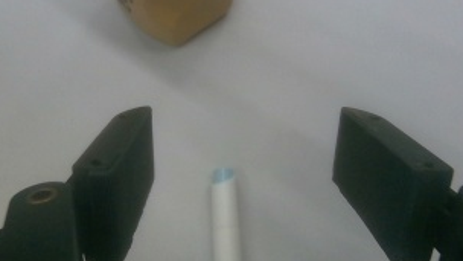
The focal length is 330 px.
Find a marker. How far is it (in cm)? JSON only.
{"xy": [227, 248], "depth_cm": 14.8}
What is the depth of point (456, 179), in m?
0.161
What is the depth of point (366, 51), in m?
0.196
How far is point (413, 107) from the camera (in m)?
0.179
